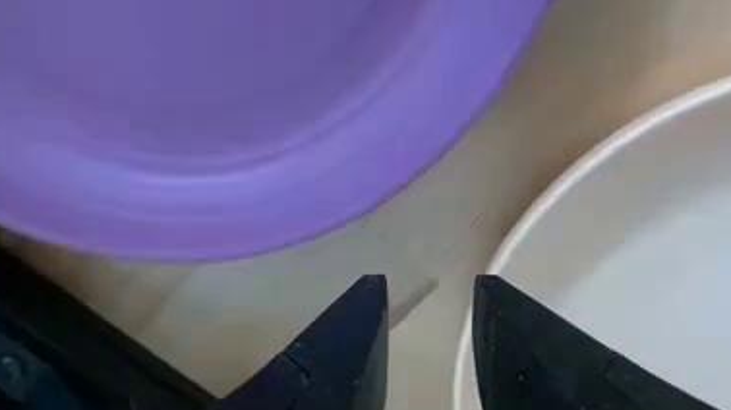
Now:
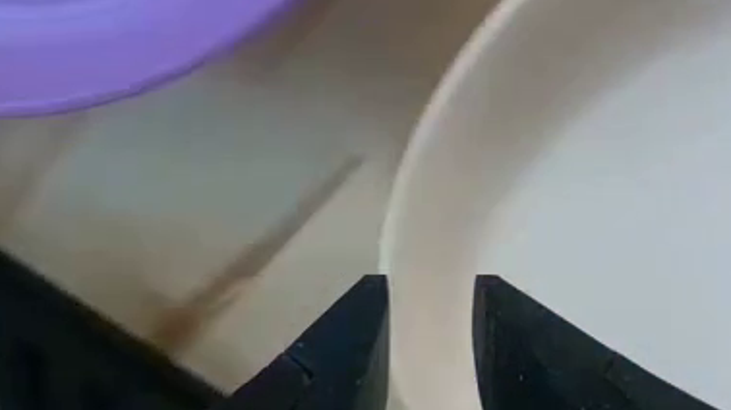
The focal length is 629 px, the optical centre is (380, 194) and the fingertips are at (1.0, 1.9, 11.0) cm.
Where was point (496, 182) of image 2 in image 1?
[557, 292]
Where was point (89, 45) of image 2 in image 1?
[242, 209]
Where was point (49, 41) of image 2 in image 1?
[208, 204]
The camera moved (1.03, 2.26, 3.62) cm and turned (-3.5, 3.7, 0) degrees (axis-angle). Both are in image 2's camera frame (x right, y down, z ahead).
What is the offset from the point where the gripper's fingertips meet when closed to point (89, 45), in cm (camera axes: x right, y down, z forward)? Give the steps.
Same point in image 1: (242, 209)
Lens distortion: small
Corrected for the turn = (242, 209) rotated by (3.5, -3.7, 0) degrees = (199, 170)
Parallax in y = 170 − 45 = 125 px
Pixels from centre = 170 − 194 = -24 px
Depth = (focal length × move down − pixels from centre × move ahead) / parallax = (629 × 2.26 − (-24) × 3.62) / 125 = (1421.54 − (-86.88)) / 125 = 1508.42 / 125 = 12.1 cm
Right of the camera = (x − centre x) × depth / focal length = (89 − 380) × 12.1 / 629 = -5.6 cm
Down from the camera = (y − centre y) × depth / focal length = (45 − 194) × 12.1 / 629 = -2.9 cm
Offset = (right, down, depth) − fingertips = (-5.6, -2.9, 12.1) − (1.0, 1.9, 11.0) = (-6.6, -4.8, 1.1) cm
Would the fingertips close on that exact spot? no
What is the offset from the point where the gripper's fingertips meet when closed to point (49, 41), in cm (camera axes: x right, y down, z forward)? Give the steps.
Same point in image 1: (208, 204)
Lens distortion: small
Corrected for the turn = (208, 204) rotated by (3.5, -3.7, 0) degrees = (163, 165)
Parallax in y = 165 − 41 = 124 px
Pixels from centre = 165 − 194 = -29 px
Depth = (focal length × move down − pixels from centre × move ahead) / parallax = (629 × 2.26 − (-29) × 3.62) / 124 = (1421.54 − (-104.98)) / 124 = 1526.52 / 124 = 12.3 cm
Right of the camera = (x − centre x) × depth / focal length = (49 − 380) × 12.3 / 629 = -6.5 cm
Down from the camera = (y − centre y) × depth / focal length = (41 − 194) × 12.3 / 629 = -3.0 cm
Offset = (right, down, depth) − fingertips = (-6.5, -3.0, 12.3) − (1.0, 1.9, 11.0) = (-7.5, -4.9, 1.3) cm
Would the fingertips close on that exact spot? no
